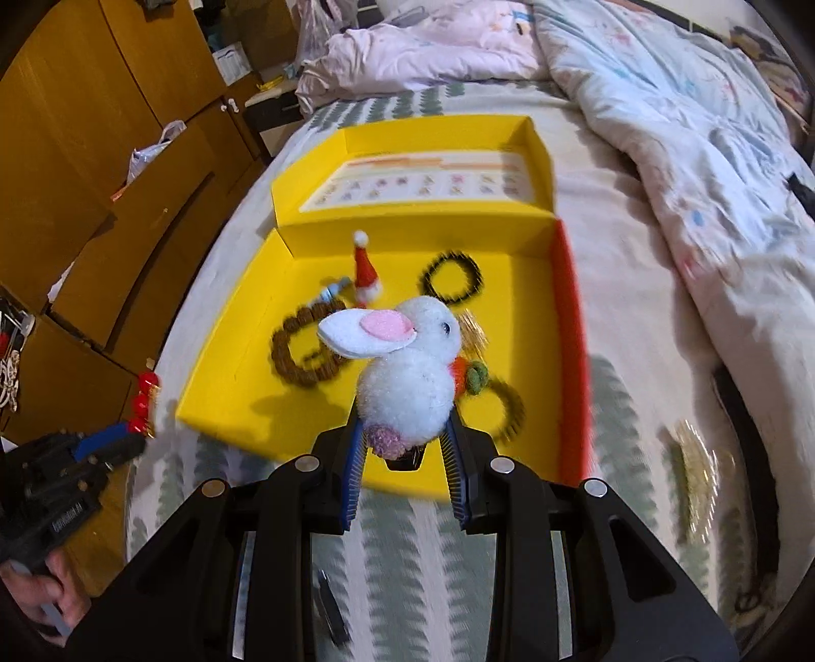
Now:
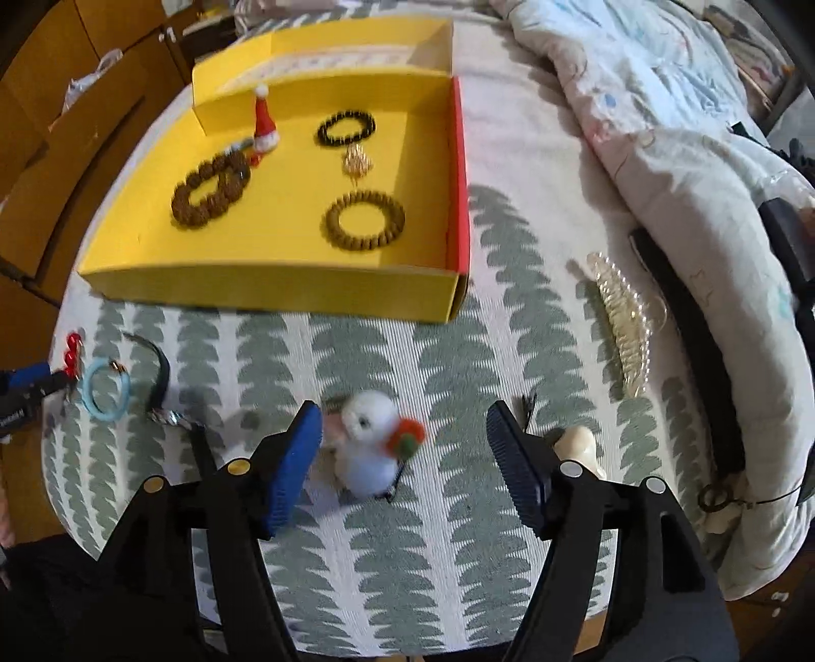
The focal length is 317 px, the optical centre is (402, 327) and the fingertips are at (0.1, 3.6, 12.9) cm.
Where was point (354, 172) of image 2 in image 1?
[469, 347]
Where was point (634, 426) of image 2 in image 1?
[691, 563]
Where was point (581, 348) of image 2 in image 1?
[659, 510]
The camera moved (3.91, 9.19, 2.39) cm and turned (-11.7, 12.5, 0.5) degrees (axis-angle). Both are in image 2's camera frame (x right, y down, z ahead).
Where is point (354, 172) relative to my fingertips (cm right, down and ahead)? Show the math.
Same point in image 1: (469, 347)
Lens distortion: too large to triangulate
Estimated depth ~ 24.2 cm
Right of the camera ~ -4.0 cm
Down from the camera ~ -13.0 cm
Offset = (right, down, depth) - fingertips = (-4.0, -13.0, 24.2) - (0.1, 3.6, 12.9) = (-4.1, -16.6, 11.3) cm
Is that point where the fingertips would close? no
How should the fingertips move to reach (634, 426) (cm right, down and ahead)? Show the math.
Same point in image 1: (691, 563)
Lens distortion: too large to triangulate
Estimated depth ~ 17.9 cm
Right of the camera ~ 17.2 cm
Down from the camera ~ 7.4 cm
Offset = (right, down, depth) - fingertips = (17.2, 7.4, 17.9) - (0.1, 3.6, 12.9) = (17.1, 3.8, 5.0) cm
Is that point where the fingertips would close? no
